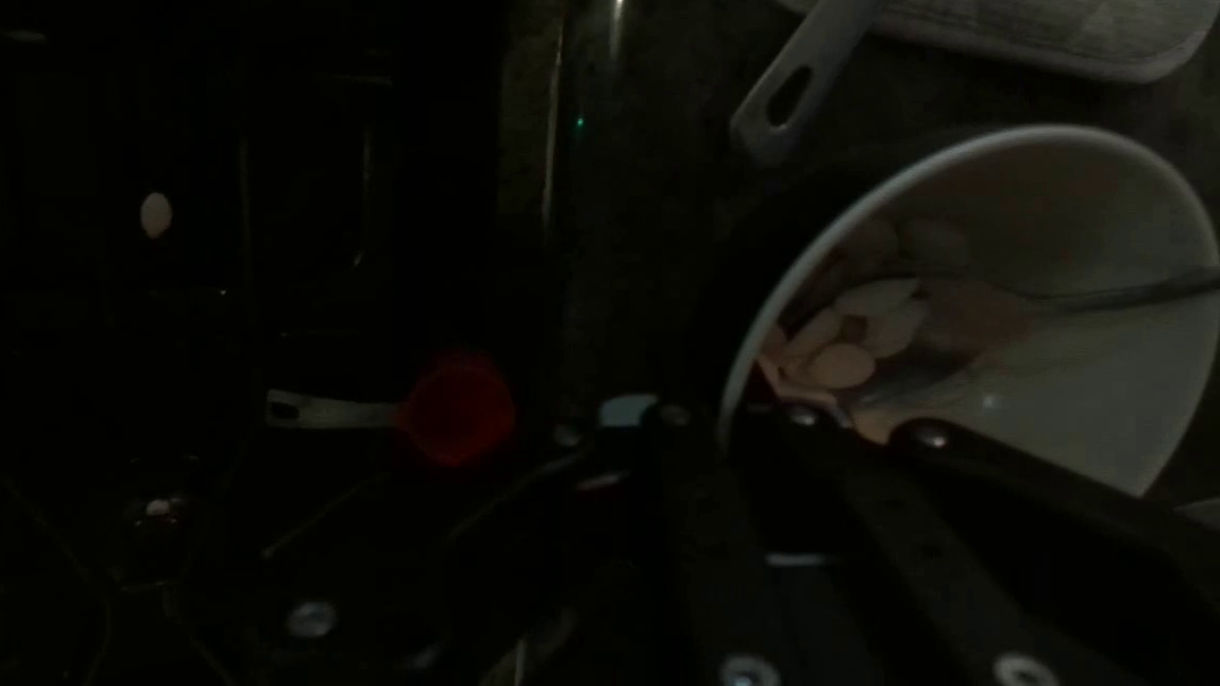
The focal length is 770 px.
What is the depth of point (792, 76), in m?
0.23
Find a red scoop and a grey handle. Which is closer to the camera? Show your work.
Red scoop: at (459, 414), depth ≈ 38.2 cm
Grey handle: at (823, 54), depth ≈ 22.7 cm
Compare the depths: 22.7 < 38.2
Closer to the camera: grey handle
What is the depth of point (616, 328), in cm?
24.5
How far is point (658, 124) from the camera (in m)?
0.23
